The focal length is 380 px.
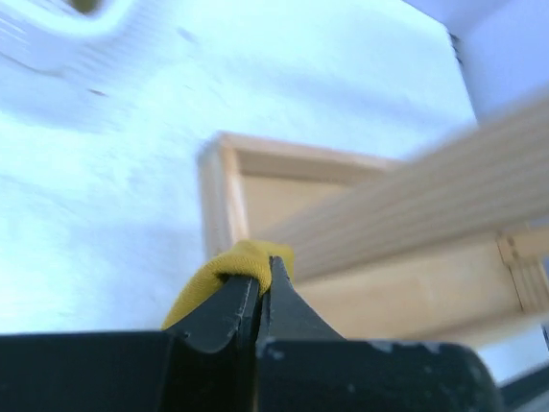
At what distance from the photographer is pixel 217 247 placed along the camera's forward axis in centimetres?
32.1

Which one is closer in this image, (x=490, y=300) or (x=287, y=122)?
(x=287, y=122)

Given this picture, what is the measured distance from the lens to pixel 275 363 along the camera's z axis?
0.104 ft

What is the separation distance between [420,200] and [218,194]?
0.18 metres

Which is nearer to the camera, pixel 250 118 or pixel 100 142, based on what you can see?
pixel 100 142

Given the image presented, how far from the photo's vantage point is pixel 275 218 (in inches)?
15.16

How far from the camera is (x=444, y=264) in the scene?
528 millimetres

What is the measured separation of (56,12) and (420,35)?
25.45 inches

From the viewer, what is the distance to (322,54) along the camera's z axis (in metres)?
0.53

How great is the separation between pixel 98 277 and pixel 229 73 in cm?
25.8

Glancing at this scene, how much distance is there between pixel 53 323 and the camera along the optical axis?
255 millimetres

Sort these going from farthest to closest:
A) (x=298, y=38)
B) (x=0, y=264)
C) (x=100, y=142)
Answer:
(x=298, y=38) → (x=100, y=142) → (x=0, y=264)

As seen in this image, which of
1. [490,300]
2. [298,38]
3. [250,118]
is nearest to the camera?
[250,118]

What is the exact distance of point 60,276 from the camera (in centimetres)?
26.6

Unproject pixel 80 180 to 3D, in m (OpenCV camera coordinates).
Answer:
(-0.152, -0.020, 0.295)

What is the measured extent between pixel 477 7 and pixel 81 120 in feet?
2.73

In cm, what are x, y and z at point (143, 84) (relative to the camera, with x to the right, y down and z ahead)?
(-12.2, -11.3, 35.5)

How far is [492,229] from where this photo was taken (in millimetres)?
163

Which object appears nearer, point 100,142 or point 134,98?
point 100,142

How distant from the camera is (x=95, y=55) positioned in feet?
1.11

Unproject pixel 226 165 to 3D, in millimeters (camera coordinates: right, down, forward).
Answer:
(-40, -33, 318)

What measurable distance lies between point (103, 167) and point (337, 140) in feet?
0.95

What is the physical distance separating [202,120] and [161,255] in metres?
0.14
